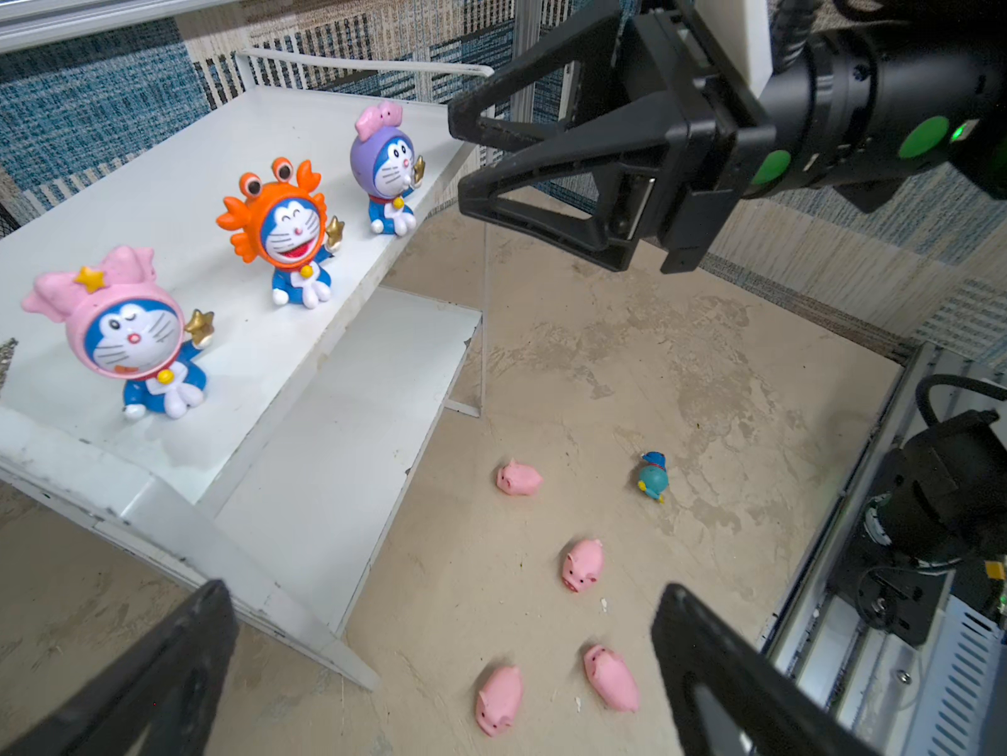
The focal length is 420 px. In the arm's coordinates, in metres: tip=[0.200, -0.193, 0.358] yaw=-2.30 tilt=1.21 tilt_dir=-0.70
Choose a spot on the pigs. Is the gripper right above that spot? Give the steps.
Pigs: at (499, 700)
Spot straight below the gripper: (473, 736)
Offset right in the image ≈ 0.022 m
Offset up in the image ≈ 0.019 m
Image right, in the arm's axes = (cos(yaw), sin(yaw)) = (cos(-2.30), sin(-2.30)) = (-0.666, -0.746)
Image up, in the arm's axes = (-sin(yaw), cos(yaw)) = (0.746, -0.666)
Move = offset right × image right + offset up × image up = 0.022 × (-0.666, -0.746) + 0.019 × (0.746, -0.666) = (0.000, -0.029) m
Goal = tip + move = (0.200, -0.193) + (0.000, -0.029) = (0.200, -0.222) m
Length of the move = √(0.000² + (-0.029)²) = 0.029 m
Lined up (within 0.02 m)? 0.029 ≥ 0.02, so no
